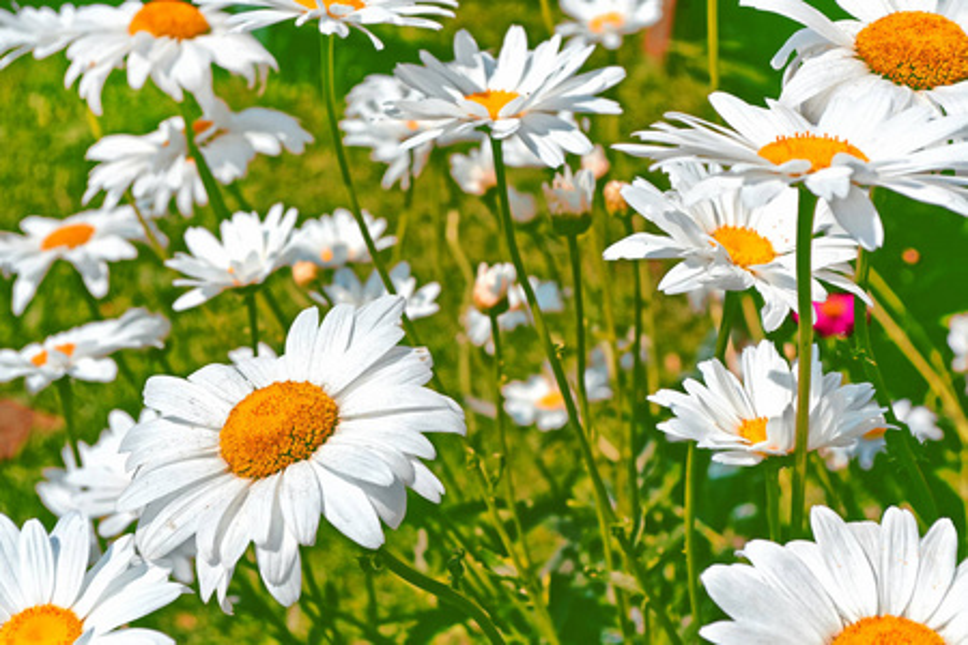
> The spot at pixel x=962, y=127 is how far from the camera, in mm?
313 mm
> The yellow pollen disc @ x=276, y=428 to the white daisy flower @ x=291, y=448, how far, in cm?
0.5 cm
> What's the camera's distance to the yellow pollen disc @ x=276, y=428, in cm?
34.0 cm
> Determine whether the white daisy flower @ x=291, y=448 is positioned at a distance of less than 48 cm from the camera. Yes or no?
yes
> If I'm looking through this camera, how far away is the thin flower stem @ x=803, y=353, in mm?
310 mm
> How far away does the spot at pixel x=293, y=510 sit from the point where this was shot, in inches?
12.7 in
